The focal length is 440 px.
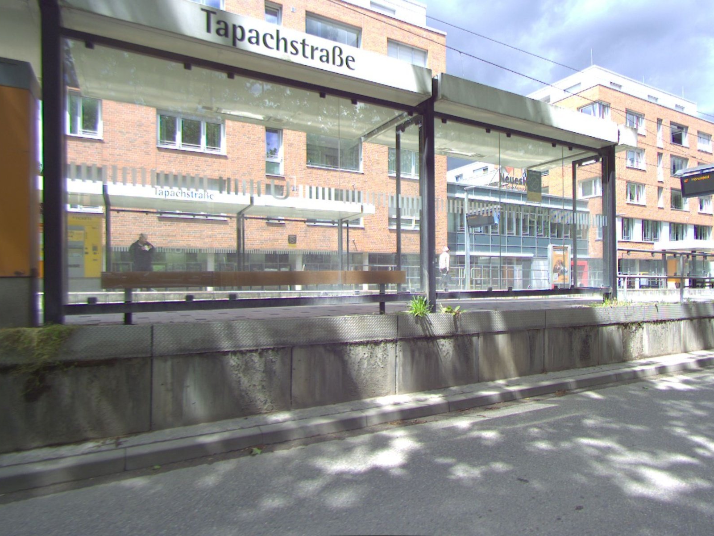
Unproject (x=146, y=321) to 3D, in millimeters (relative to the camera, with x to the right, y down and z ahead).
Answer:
(-1783, 440, 3855)

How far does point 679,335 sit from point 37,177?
30.6 ft

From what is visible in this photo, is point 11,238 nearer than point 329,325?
Yes

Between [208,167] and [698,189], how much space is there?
698 inches

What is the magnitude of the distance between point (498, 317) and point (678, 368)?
353 cm

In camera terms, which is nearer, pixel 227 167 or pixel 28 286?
pixel 28 286

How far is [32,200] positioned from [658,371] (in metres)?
7.81

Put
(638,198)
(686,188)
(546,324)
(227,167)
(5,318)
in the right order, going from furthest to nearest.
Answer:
(638,198)
(227,167)
(686,188)
(546,324)
(5,318)

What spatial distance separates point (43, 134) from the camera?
3.48 m

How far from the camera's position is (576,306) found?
6.24 m

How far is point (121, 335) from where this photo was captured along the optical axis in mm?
3614

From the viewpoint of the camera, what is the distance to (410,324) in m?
4.90

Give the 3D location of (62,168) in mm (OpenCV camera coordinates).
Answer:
(-2312, -753, 3615)

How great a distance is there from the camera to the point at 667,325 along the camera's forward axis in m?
7.39

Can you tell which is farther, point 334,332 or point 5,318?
point 334,332

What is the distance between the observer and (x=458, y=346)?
5.23 metres

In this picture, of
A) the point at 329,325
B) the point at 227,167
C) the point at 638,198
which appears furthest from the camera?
the point at 638,198

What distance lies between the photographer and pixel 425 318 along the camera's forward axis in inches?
198

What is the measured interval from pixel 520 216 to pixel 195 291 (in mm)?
4220

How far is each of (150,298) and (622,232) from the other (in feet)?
127

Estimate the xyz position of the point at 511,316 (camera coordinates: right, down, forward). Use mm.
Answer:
(2032, 603, 5647)

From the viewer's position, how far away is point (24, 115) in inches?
133

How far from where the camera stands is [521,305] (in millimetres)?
6193
